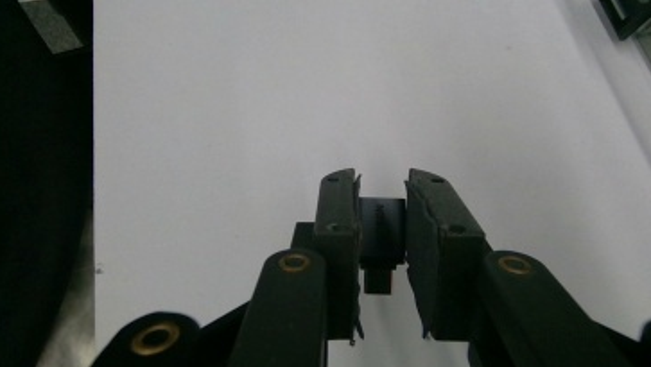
1. Please identify which of point [58, 142] and point [106, 165] is nearest the camera.
[1] point [58, 142]
[2] point [106, 165]
[2] point [106, 165]
2. I'd like the distance from the camera to point [384, 15].
[1] 55.3cm
[2] 101.3cm
[3] 16.5cm
[4] 30.3cm
[3] 16.5cm
3. Pick the nearer of point [76, 144] and point [522, 86].
[1] point [76, 144]
[2] point [522, 86]
[2] point [522, 86]
